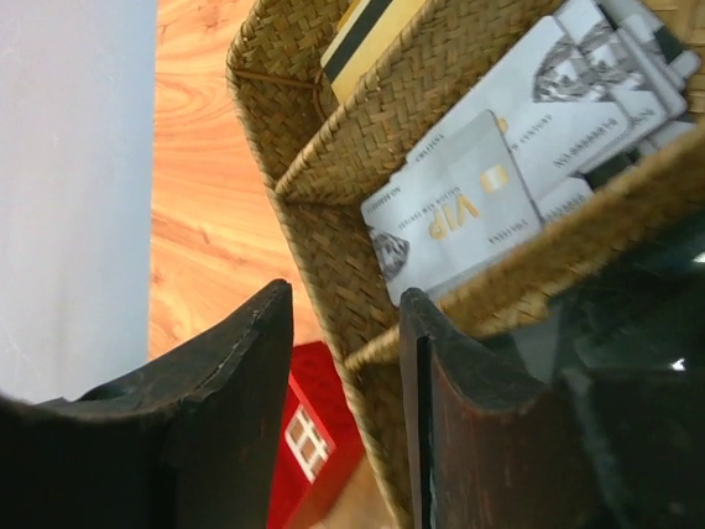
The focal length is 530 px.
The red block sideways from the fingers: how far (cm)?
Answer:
left: 1.6 centimeters
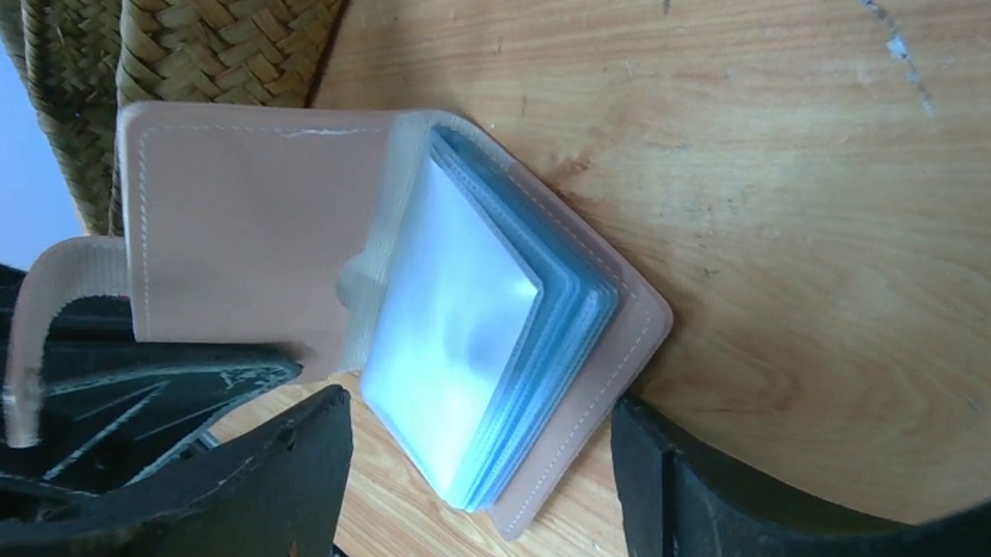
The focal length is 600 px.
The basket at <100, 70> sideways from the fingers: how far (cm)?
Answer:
left: 16.9 centimeters
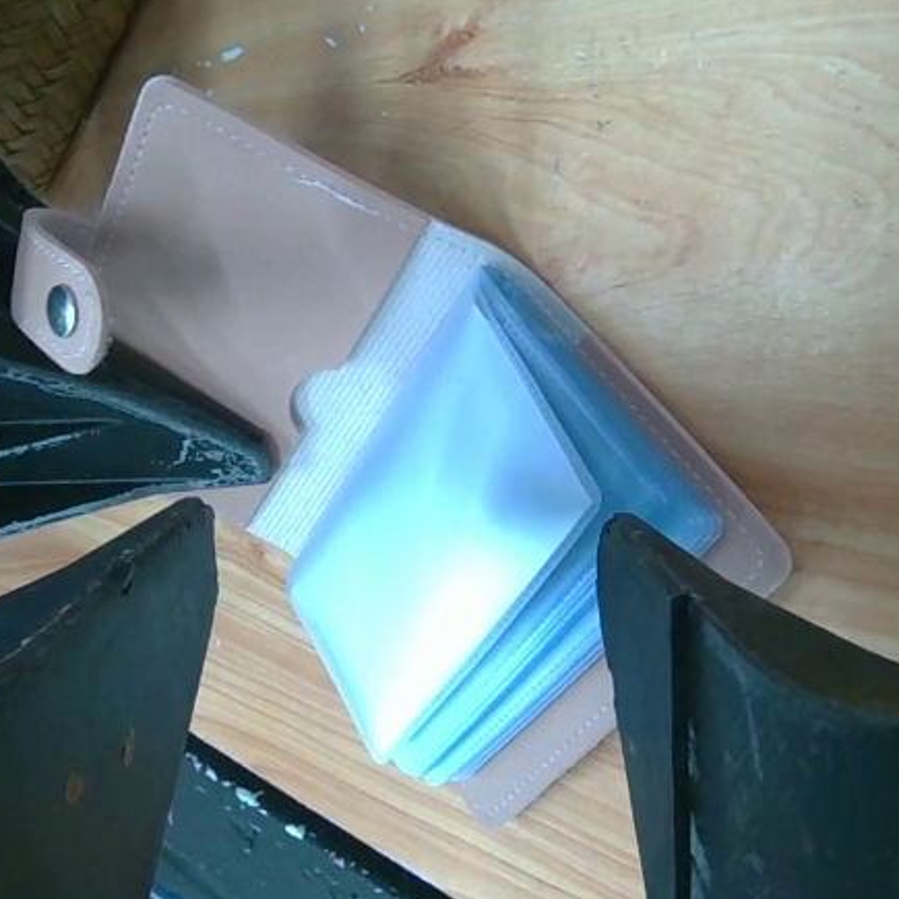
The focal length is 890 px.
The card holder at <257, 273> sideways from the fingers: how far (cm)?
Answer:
left: 3.2 centimeters
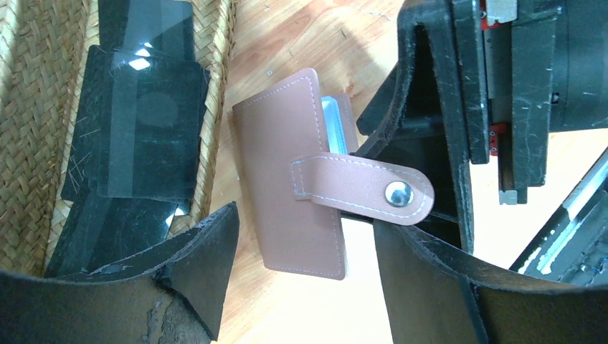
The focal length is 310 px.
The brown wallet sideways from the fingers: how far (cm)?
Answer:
left: 0.2 centimeters
